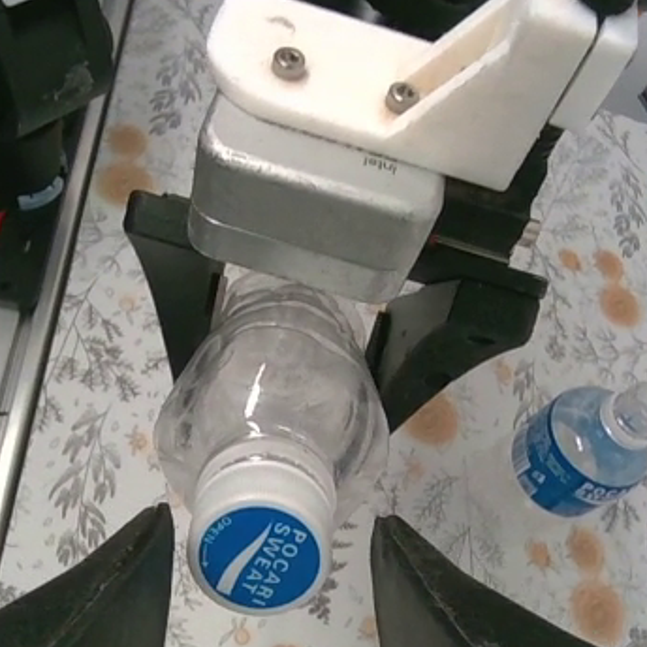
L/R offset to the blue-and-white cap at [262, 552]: 2 mm to the left
